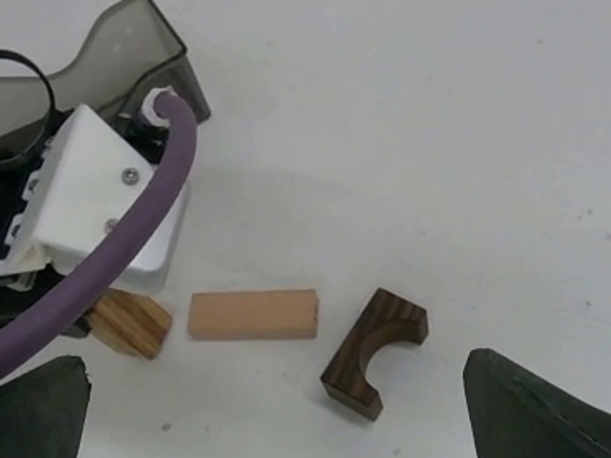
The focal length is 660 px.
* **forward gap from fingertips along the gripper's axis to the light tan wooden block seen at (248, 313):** 147 mm
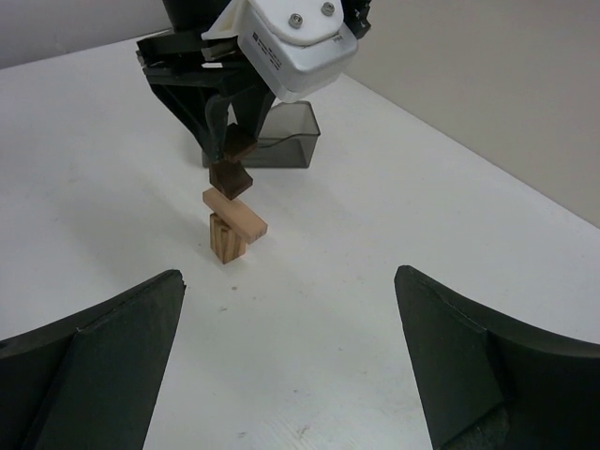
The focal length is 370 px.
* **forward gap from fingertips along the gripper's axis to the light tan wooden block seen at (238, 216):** 167 mm
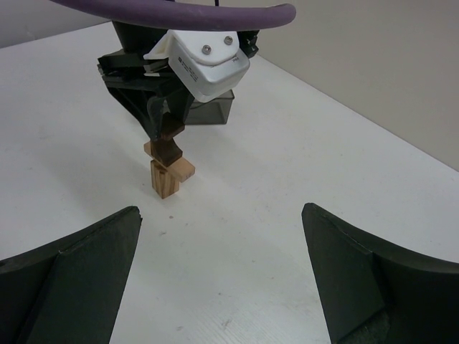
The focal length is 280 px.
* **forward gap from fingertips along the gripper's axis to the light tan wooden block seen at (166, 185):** 162 mm
